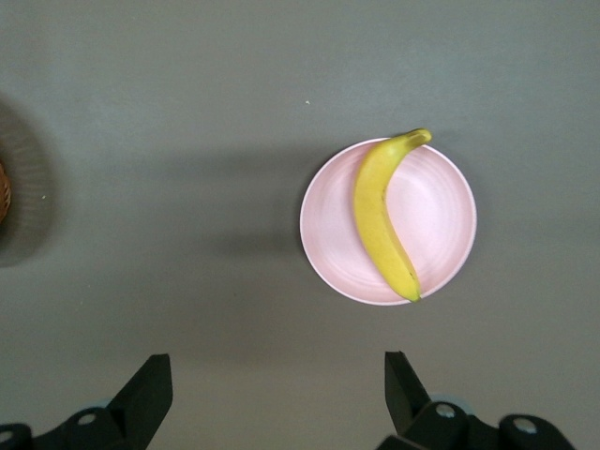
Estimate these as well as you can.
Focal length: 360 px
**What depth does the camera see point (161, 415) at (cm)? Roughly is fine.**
14 centimetres

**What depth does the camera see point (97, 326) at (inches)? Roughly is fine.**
21 inches

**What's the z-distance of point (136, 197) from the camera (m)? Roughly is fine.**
0.47 metres

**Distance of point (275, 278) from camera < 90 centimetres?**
yes

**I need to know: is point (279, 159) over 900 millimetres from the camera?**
no

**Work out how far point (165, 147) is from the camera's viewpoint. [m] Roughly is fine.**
0.44 metres

